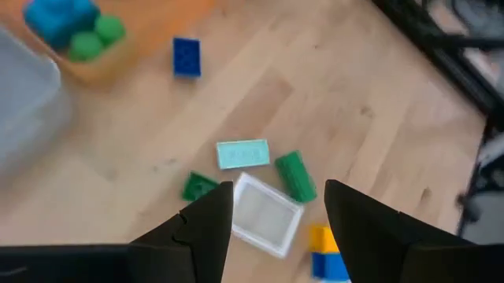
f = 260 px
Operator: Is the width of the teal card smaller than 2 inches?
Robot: Yes
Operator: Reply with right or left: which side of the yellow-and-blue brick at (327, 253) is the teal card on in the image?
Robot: Left
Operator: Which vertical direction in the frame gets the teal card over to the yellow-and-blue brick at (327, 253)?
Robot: Down
